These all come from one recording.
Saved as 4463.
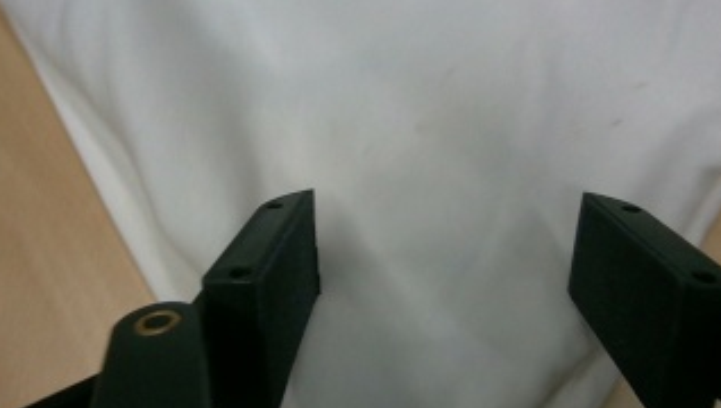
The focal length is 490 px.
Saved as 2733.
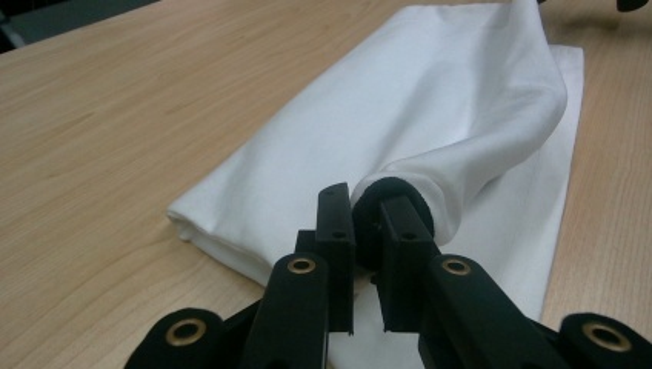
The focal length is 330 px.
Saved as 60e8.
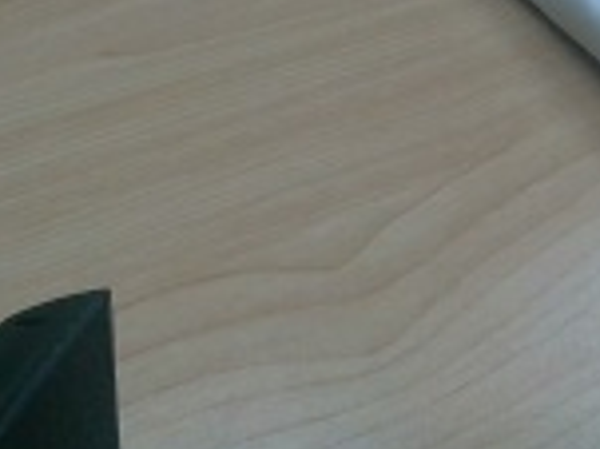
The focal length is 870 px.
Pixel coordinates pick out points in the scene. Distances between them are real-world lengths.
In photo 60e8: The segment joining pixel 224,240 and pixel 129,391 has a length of 1.8 inches.
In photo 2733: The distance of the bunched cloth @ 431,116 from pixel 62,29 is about 74.4 inches.
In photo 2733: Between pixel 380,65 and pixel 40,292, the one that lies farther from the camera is pixel 380,65.
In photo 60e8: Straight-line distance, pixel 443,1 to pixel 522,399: 5.7 inches.
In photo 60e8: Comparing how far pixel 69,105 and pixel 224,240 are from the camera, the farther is pixel 69,105.
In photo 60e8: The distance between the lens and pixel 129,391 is 6.9 inches.
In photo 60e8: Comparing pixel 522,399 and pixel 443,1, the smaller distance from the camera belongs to pixel 522,399.
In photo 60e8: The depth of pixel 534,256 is 7.6 inches.
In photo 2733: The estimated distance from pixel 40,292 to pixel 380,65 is 10.3 inches.
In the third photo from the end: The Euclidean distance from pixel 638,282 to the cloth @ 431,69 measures 3.3 inches.
